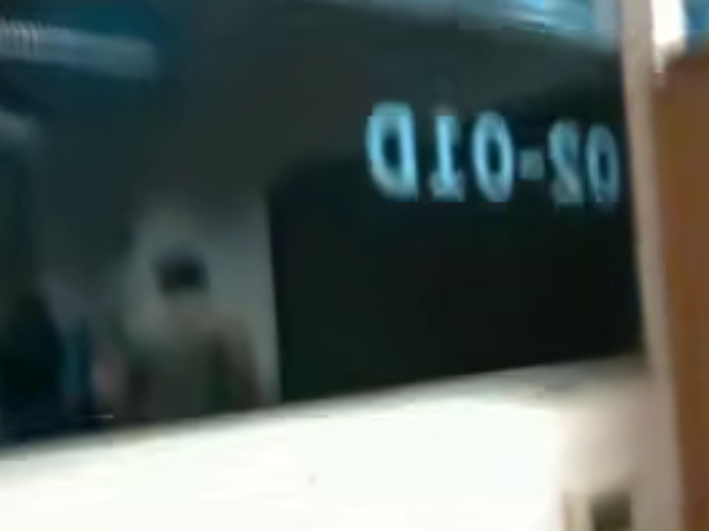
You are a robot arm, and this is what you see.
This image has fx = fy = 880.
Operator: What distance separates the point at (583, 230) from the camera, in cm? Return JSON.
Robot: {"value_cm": 109.8}
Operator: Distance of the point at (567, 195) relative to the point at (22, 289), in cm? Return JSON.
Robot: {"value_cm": 66.8}
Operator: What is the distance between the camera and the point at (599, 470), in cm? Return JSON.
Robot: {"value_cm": 101.2}
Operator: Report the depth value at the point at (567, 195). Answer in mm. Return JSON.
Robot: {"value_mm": 1089}
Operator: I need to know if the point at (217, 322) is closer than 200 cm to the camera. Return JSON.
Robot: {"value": true}
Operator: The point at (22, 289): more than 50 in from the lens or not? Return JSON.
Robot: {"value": false}
